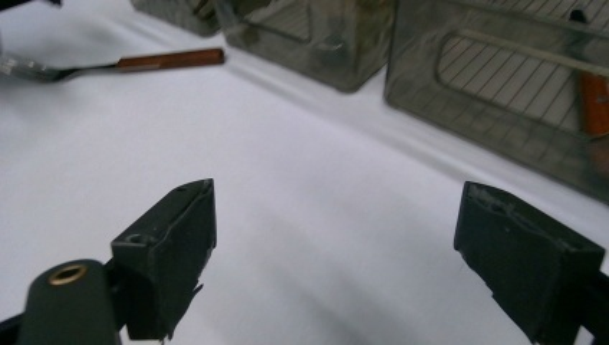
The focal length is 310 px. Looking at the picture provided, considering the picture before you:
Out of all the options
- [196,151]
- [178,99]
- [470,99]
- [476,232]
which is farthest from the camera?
[178,99]

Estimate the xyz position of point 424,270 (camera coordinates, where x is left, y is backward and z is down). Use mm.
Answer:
(-55, -142, 45)

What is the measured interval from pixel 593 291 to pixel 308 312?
100 millimetres

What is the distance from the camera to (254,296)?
142mm

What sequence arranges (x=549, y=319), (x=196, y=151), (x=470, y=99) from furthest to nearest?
(x=196, y=151) → (x=470, y=99) → (x=549, y=319)

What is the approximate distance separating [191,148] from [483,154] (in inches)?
7.21

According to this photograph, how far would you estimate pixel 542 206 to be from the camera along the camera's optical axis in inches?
6.21

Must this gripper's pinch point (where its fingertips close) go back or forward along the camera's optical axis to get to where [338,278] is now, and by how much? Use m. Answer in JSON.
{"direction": "forward", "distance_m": 0.032}

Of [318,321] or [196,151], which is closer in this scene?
[318,321]

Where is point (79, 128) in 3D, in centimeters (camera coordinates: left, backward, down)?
(17.4, -24.0, -3.4)

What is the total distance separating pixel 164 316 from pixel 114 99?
250 mm

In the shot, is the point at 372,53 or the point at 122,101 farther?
the point at 122,101

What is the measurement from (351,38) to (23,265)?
229 mm

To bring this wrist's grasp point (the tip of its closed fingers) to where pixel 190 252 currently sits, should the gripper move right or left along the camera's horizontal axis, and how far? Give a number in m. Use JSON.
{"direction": "left", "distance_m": 0.037}

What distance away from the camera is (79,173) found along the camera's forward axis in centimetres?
20.8

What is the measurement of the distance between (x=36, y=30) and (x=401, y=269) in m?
0.477

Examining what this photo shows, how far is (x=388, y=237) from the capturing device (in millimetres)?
154

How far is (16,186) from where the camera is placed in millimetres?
207

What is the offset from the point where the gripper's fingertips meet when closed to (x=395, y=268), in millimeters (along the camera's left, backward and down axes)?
(-33, -32, 38)

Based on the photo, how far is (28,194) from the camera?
0.201 meters

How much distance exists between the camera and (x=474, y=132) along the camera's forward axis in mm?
182

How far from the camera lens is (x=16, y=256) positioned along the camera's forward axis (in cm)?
17.2

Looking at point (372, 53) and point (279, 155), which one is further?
point (372, 53)

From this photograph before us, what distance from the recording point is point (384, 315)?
0.132m

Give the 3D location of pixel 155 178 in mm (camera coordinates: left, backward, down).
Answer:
(94, -197, 4)

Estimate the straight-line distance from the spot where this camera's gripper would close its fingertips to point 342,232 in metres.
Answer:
0.053
